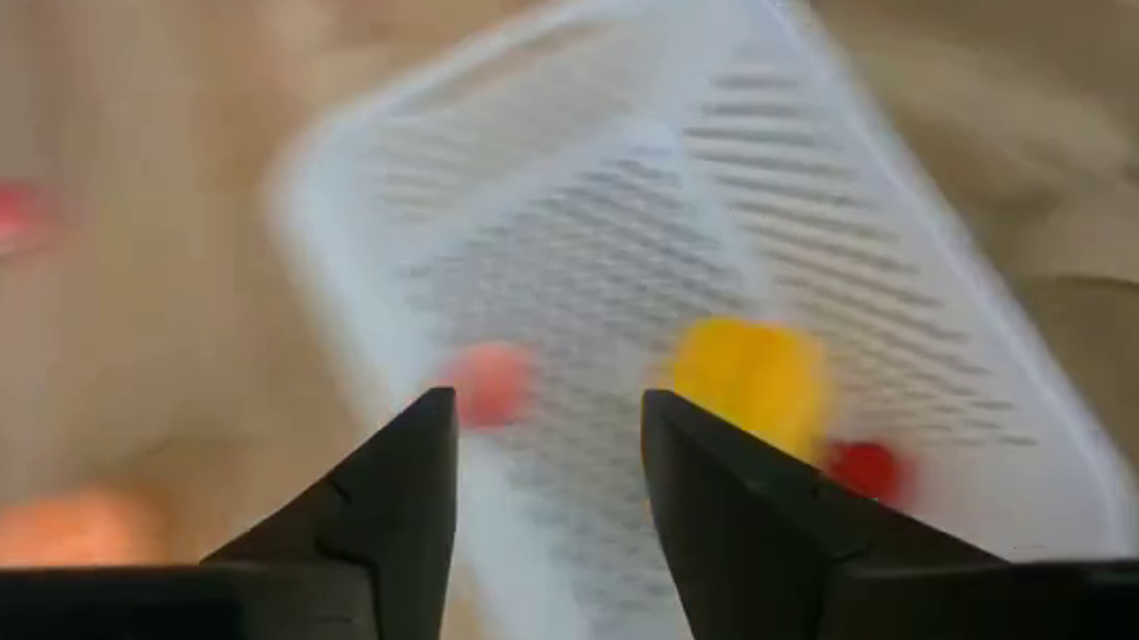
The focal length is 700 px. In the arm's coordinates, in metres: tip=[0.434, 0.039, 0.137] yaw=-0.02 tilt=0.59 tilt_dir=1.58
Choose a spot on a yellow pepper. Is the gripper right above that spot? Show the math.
Yellow pepper: at (749, 378)
Where the gripper would land: (543, 442)
Error right in the picture ≈ 0.066 m
Error up in the picture ≈ 0.019 m
Picture right, in the arm's axes = (cos(yaw), sin(yaw)) = (cos(-0.02), sin(-0.02)) = (1.000, -0.020)
Picture up, in the arm's axes = (-sin(yaw), cos(yaw)) = (0.020, 1.000)
Move = error right * picture right + error up * picture up = 0.066 * (1.000, -0.020) + 0.019 * (0.020, 1.000) = (0.066, 0.018) m
Target = tip + move = (0.434, 0.039) + (0.066, 0.018) = (0.500, 0.057) m
Length of the move = sqrt(0.066^2 + 0.018^2) = 0.068 m
Lined up (within 0.02 m)? 0.068 >= 0.02, so no
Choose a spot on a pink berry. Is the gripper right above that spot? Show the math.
Pink berry: at (495, 380)
Where the gripper would land: (543, 442)
Error right in the picture ≈ -0.017 m
Error up in the picture ≈ 0.022 m
Picture right, in the arm's axes = (cos(yaw), sin(yaw)) = (cos(-0.02), sin(-0.02)) = (1.000, -0.020)
Picture up, in the arm's axes = (-sin(yaw), cos(yaw)) = (0.020, 1.000)
Move = error right * picture right + error up * picture up = -0.017 * (1.000, -0.020) + 0.022 * (0.020, 1.000) = (-0.017, 0.022) m
Target = tip + move = (0.434, 0.039) + (-0.017, 0.022) = (0.417, 0.061) m
Length of the move = sqrt((-0.017)^2 + 0.022^2) = 0.028 m
Lined up (within 0.02 m)? 0.028 >= 0.02, so no
